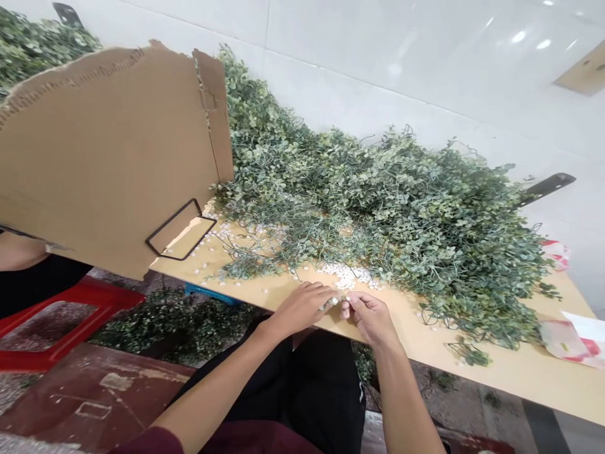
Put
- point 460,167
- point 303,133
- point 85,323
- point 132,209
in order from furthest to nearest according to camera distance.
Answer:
point 85,323
point 303,133
point 460,167
point 132,209

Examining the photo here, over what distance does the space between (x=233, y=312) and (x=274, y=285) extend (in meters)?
0.763

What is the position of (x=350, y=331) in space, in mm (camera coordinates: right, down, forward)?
(95, 269, 383)

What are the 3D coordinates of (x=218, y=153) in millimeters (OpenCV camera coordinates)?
(-177, -206, 430)

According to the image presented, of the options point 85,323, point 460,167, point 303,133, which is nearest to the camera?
point 460,167

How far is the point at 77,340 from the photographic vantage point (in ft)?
2.559

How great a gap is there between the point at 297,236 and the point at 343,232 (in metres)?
0.163

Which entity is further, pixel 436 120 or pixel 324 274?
pixel 436 120

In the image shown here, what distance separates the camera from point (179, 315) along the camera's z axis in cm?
97.9

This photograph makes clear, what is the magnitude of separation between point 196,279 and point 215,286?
40 mm

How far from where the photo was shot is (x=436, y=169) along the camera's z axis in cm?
47.5

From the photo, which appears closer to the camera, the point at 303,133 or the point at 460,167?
the point at 460,167

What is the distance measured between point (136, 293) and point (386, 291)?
1.203 meters

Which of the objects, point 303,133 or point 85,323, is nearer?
point 303,133

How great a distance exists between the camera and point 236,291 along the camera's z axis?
39.9 cm

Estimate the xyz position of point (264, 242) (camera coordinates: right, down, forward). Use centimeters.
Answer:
(-9.1, 5.1, 48.4)

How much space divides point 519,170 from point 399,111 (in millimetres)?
395

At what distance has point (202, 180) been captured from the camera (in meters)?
0.455

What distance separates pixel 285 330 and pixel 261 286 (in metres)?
0.117

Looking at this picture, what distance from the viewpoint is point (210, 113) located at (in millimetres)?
348

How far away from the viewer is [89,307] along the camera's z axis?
39.50 inches

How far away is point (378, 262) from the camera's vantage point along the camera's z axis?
19.05 inches

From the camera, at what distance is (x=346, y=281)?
457 millimetres
